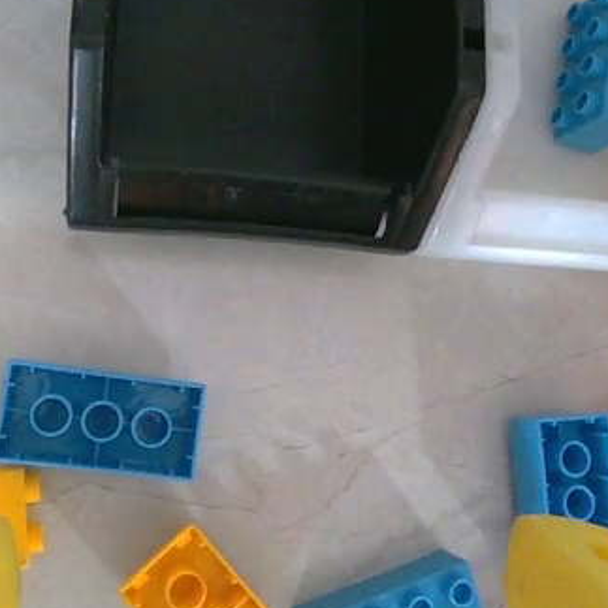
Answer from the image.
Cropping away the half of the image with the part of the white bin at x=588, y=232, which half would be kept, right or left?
left
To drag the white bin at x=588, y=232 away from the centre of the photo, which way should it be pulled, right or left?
right
